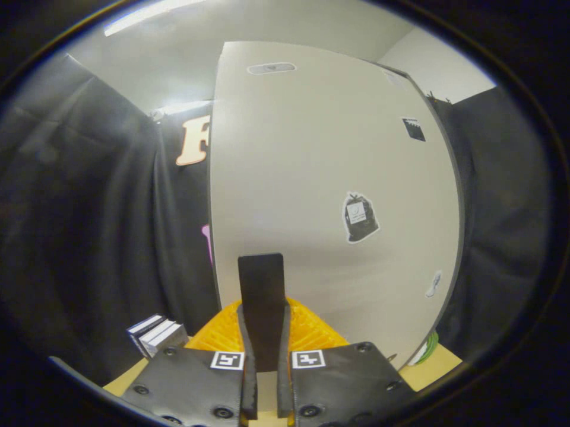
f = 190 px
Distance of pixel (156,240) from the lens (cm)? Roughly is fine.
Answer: I'd say 80 cm.
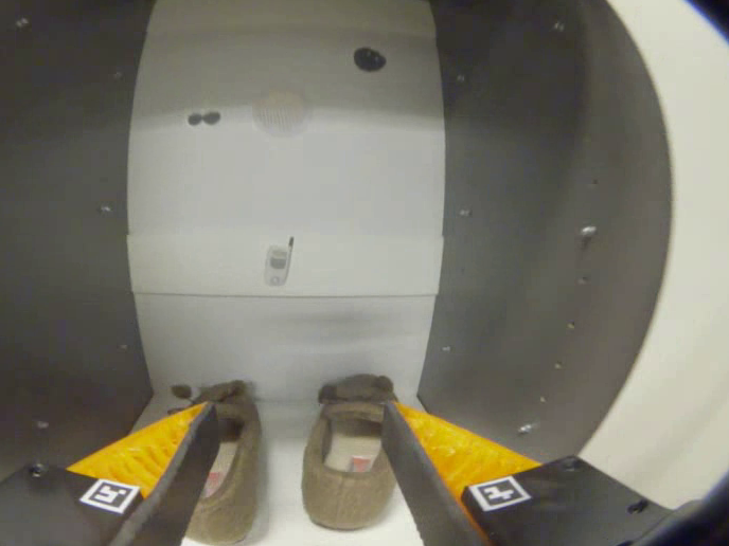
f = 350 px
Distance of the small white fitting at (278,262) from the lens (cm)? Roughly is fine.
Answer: I'd say 35 cm.
